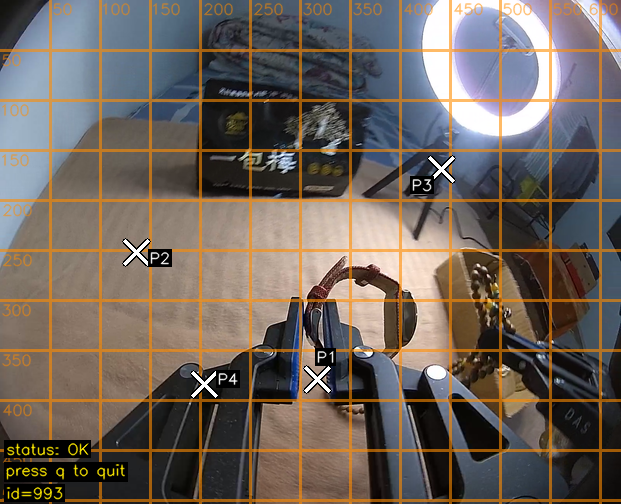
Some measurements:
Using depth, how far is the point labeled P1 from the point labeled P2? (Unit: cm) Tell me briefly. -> Around 23.3 cm.
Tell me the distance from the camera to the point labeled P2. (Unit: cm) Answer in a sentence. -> That's 21.4 cm.
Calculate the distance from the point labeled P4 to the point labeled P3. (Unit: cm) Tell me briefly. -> 42.1 cm
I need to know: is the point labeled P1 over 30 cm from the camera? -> no
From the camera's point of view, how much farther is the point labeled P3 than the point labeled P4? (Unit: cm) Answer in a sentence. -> The point labeled P3 sits 28.4 cm further back.
